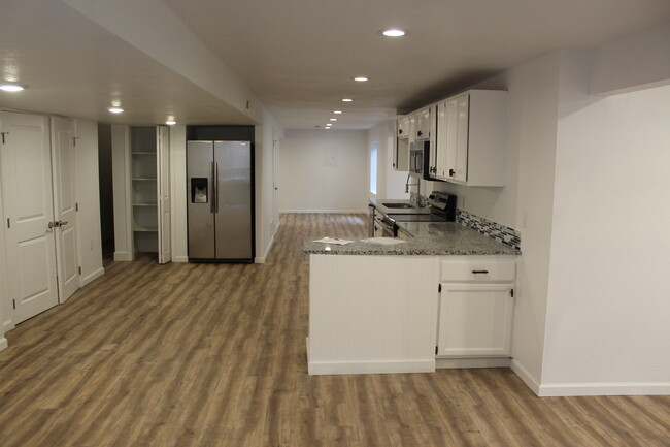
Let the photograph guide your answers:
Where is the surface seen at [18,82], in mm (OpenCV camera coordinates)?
(-1784, -795, 2977)

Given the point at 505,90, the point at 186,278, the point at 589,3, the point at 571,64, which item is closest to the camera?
the point at 589,3

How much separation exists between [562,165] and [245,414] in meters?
2.49

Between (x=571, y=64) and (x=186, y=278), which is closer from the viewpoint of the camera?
(x=571, y=64)

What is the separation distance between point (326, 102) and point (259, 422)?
442 cm

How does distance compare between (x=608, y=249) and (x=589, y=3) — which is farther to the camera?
(x=608, y=249)

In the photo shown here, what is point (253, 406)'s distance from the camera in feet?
11.0

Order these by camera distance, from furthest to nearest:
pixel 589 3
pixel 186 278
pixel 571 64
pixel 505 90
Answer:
pixel 186 278, pixel 505 90, pixel 571 64, pixel 589 3

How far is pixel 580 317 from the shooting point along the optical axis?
3467mm

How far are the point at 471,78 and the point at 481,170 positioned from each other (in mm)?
969

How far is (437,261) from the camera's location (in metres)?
3.81

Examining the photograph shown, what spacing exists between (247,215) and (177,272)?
1248 mm

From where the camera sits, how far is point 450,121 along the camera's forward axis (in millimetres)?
4410

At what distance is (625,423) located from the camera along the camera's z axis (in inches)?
124

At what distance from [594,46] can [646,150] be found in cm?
76

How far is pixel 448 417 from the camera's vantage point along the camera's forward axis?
126 inches

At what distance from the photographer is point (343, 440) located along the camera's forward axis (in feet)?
9.65

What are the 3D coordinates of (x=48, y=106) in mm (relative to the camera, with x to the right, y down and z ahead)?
(-2459, -1001, 4547)

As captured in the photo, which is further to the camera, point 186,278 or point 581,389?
point 186,278

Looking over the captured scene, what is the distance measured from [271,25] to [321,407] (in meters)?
2.27

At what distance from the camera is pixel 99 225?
6.75 meters

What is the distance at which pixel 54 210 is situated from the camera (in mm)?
5473

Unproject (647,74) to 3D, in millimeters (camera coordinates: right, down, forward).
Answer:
(1616, -767, 2732)
